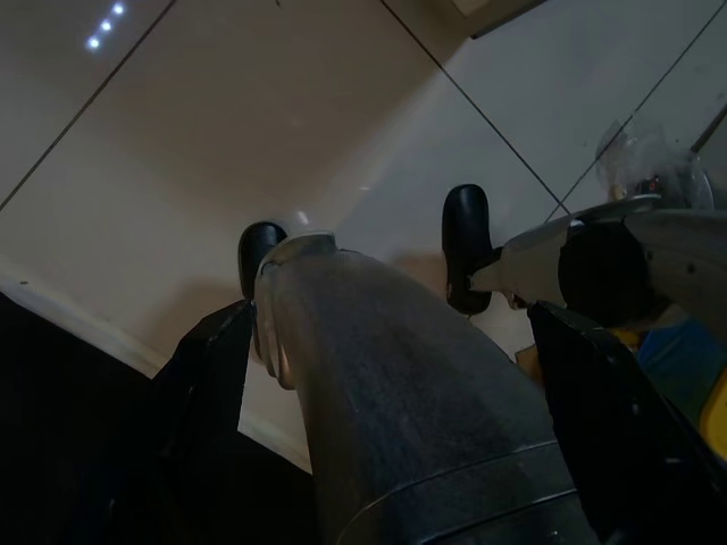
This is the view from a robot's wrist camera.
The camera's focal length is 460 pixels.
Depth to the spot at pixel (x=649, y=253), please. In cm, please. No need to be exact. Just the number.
31
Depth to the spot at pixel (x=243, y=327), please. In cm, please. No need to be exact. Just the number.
11
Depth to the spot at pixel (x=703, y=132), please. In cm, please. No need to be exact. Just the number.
75
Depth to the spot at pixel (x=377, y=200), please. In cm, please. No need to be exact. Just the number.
65
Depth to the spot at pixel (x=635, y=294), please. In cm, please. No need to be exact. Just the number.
32
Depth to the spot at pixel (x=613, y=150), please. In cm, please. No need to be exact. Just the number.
72
